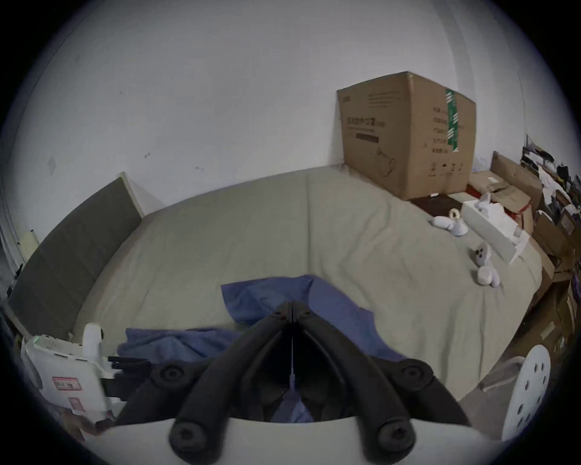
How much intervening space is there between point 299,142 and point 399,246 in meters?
0.840

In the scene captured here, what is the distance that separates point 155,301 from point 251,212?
0.456 metres

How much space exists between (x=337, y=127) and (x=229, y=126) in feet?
2.144

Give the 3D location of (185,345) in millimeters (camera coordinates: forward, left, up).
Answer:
(230, 190, -205)

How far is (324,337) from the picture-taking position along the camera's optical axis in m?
0.069

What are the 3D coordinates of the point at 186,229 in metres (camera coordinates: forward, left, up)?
(0.638, 0.435, 0.015)

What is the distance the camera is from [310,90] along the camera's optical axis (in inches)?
30.31

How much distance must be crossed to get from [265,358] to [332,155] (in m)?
1.144

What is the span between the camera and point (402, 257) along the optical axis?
13.97 inches

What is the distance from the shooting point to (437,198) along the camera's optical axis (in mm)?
549

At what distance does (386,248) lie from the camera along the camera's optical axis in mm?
389

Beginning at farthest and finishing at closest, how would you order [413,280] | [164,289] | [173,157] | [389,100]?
[173,157] > [389,100] > [164,289] > [413,280]

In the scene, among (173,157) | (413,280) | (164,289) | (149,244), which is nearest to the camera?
(413,280)

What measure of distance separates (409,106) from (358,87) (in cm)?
36.8

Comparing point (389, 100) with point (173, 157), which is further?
point (173, 157)

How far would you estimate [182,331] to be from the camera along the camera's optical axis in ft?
0.906

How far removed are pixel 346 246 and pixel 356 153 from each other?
69.7 cm

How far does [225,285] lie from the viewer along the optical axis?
1.193 ft

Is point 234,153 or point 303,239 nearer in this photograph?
point 303,239

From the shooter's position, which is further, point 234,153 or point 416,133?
point 234,153

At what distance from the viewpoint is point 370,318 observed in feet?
0.848

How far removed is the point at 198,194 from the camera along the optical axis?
101.0 cm

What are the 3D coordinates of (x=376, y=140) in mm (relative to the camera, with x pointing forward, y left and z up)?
(637, -387, 412)
